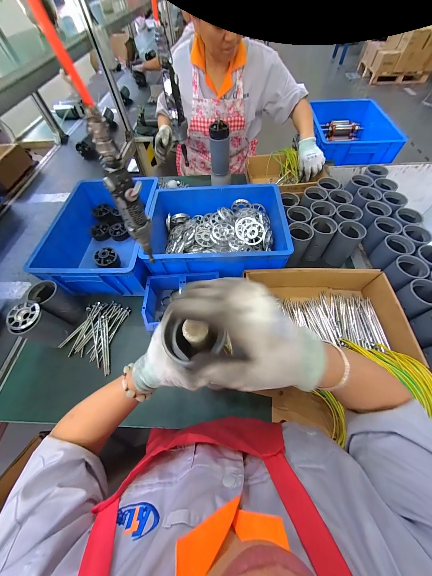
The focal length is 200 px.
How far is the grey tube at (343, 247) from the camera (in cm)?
62.8
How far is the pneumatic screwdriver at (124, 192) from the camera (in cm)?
33.3
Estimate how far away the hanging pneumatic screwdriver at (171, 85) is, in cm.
52.1
